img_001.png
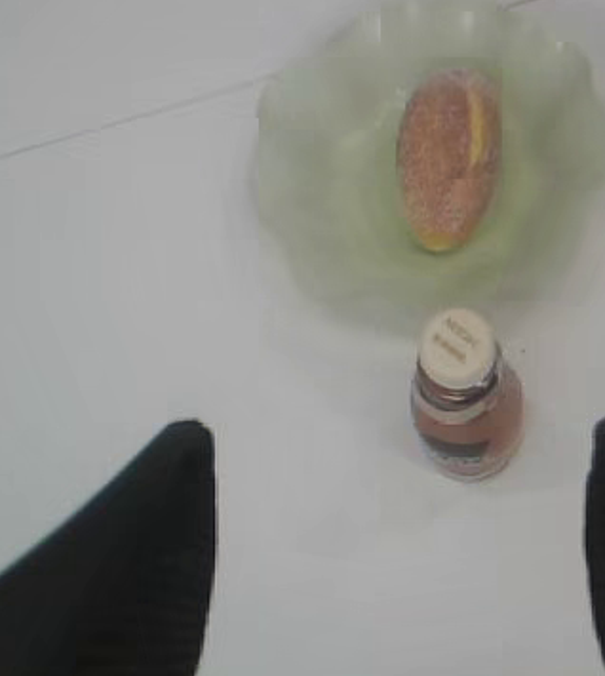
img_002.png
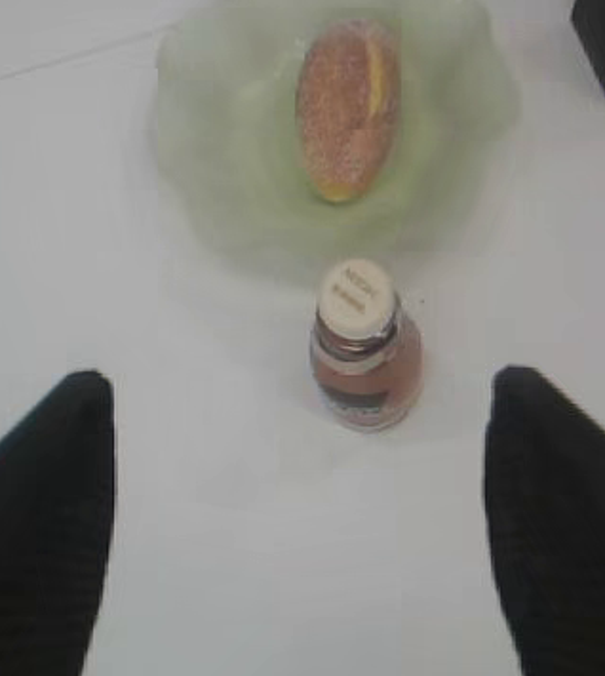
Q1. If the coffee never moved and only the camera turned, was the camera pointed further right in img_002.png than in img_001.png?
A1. yes

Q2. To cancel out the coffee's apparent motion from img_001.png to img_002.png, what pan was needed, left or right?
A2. left

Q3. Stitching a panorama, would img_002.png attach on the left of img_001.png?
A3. no

